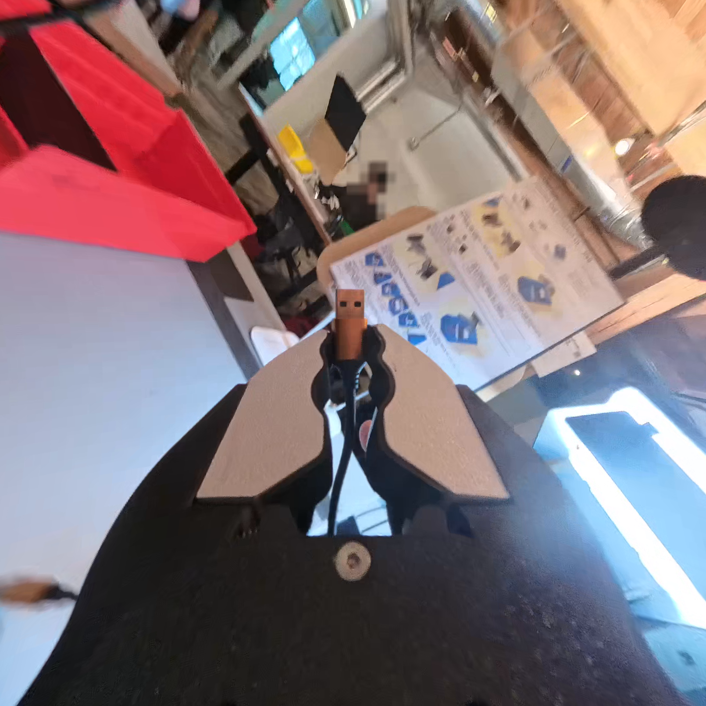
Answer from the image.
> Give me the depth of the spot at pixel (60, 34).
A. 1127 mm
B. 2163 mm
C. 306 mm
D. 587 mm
C.
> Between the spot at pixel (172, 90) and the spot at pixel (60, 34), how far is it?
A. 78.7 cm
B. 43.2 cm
B.
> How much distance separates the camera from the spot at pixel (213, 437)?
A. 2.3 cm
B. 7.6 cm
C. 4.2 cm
B.
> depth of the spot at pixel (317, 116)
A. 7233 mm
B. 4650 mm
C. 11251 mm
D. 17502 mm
B.
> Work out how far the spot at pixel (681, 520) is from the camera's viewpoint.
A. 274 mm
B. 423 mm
A.
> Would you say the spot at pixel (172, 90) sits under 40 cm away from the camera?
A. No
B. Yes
A.
